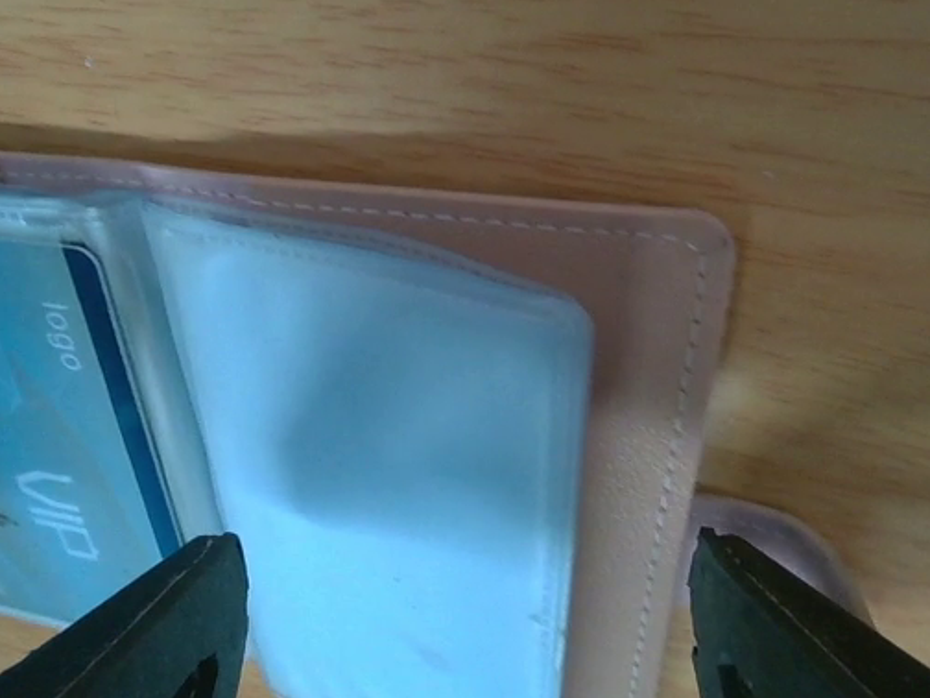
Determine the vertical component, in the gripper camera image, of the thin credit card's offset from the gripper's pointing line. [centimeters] 1.1 centimeters up.
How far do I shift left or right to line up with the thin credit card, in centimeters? 7.4 centimeters left.
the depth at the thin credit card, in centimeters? 11.5 centimeters.
